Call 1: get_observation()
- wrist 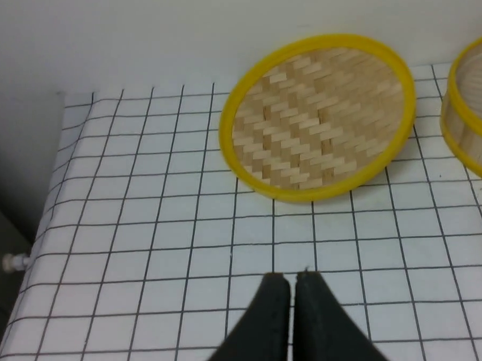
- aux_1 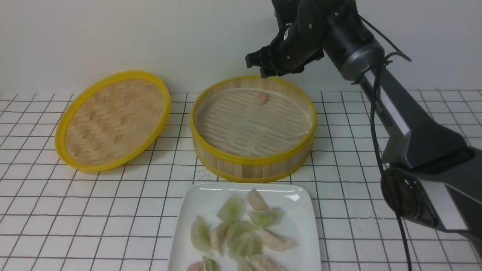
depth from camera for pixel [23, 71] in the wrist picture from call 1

76.7 centimetres

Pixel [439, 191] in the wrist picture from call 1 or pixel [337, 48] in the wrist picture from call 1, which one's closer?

Pixel [439, 191] in the wrist picture from call 1

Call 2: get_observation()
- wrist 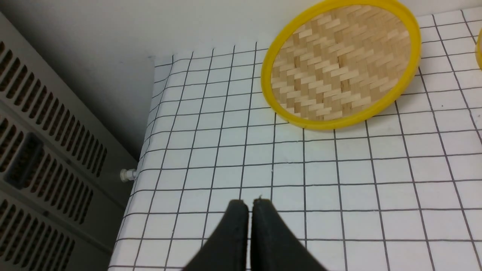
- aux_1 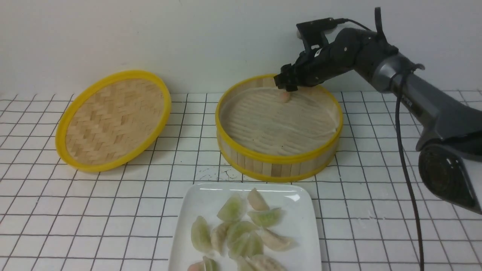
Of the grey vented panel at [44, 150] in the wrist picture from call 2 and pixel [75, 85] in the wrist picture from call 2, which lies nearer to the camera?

The grey vented panel at [44, 150] in the wrist picture from call 2

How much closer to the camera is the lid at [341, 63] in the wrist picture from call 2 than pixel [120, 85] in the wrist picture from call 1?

19.7 centimetres

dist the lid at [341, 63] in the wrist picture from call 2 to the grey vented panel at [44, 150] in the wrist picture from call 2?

54.3 centimetres

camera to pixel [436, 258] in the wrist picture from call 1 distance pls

50.9 centimetres

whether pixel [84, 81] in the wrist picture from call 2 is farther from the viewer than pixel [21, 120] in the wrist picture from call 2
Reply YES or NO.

YES

